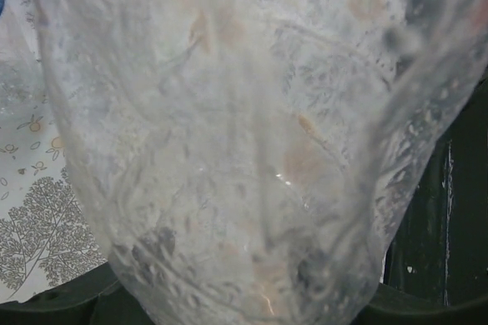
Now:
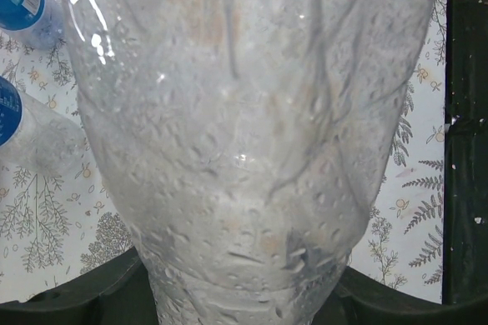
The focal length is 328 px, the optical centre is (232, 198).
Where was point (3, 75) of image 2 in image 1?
out of view
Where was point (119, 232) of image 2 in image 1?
[57, 203]
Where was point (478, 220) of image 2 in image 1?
[410, 269]
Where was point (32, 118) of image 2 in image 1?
[7, 29]
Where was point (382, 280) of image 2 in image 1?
hidden
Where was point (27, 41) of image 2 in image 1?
out of view
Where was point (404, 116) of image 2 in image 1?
hidden
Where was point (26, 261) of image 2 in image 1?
out of view
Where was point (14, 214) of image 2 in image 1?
out of view
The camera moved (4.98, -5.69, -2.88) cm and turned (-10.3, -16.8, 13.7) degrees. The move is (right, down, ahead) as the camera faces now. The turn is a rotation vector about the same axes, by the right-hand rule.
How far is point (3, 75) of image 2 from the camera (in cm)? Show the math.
Same point in image 1: out of view, so can't triangulate
Depth: about 36.2 cm
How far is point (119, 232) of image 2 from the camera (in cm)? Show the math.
Same point in image 1: (57, 203)
Lens distortion: small
Corrected for the turn = (57, 203) rotated by (10.3, 16.8, -13.7) degrees = (164, 173)
Parallax in y = 173 - 232 = -59 px
Pixels from centre = 173 - 198 = -25 px
Depth = (focal length * move down - pixels from centre * move ahead) / parallax = (328 * (-5.69) - (-25) * (-2.88)) / (-59) = (-1866.32 - 72) / (-59) = -1938.32 / (-59) = 32.9 cm
